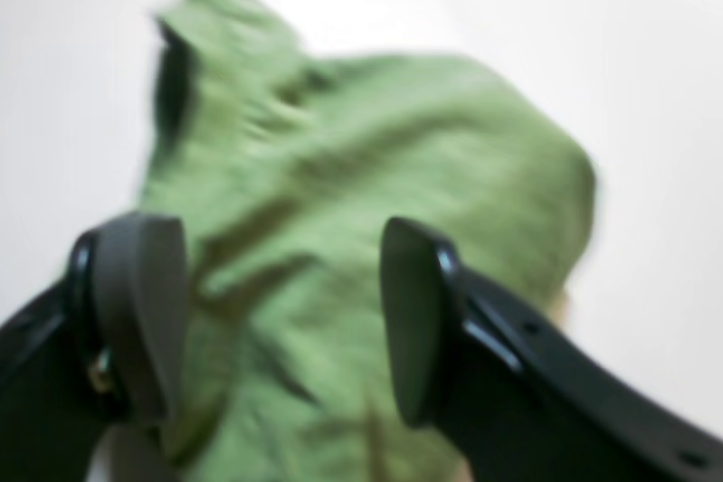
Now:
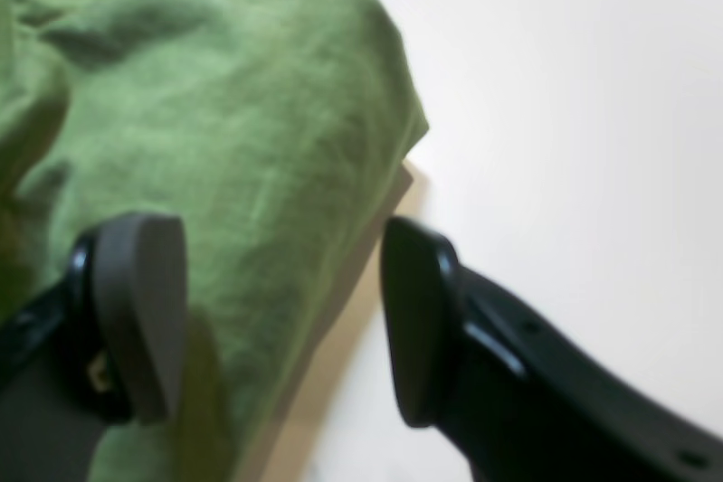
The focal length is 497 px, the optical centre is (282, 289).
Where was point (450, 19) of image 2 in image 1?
[602, 140]
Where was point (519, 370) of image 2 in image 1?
on the gripper
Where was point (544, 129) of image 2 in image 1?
[688, 261]
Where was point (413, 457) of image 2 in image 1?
out of view
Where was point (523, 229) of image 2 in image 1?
[663, 355]
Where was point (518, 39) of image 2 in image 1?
[667, 169]
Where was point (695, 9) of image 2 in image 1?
out of view
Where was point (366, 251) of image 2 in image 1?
hidden
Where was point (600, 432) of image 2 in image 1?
on the gripper
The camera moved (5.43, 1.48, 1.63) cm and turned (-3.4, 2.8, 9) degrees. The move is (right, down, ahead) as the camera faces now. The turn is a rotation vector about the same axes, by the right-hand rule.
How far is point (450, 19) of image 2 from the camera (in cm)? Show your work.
Match in image 1: (602, 140)
Lens distortion: small
With the camera's turn undone = (602, 140) rotated by (3.4, -2.8, -9) degrees = (546, 66)
Parallax in x = 546 - 450 = 96 px
Pixels from centre = 546 - 282 = 264 px
Depth = (focal length * move right - pixels from centre * move ahead) / parallax = (497 * 5.43 - 264 * 1.63) / 96 = (2698.71 - 430.32) / 96 = 2268.39 / 96 = 23.6 cm
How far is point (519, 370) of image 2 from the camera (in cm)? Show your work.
Match in image 1: it moves with the camera, so can't triangulate
Depth ~ 6.8 cm
